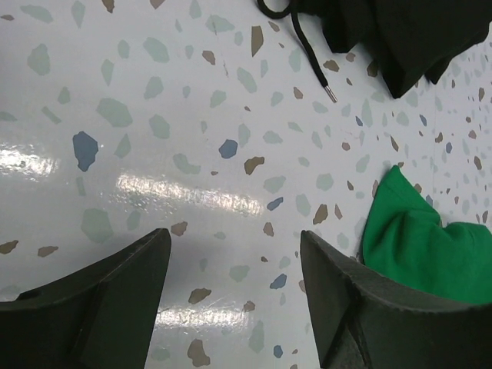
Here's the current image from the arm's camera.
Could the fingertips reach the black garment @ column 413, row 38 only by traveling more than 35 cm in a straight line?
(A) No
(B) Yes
A

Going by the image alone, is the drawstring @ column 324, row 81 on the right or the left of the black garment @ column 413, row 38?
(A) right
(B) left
B

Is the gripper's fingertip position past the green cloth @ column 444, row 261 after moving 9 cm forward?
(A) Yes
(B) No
A

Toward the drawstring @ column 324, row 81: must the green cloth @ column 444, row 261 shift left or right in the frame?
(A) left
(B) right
A

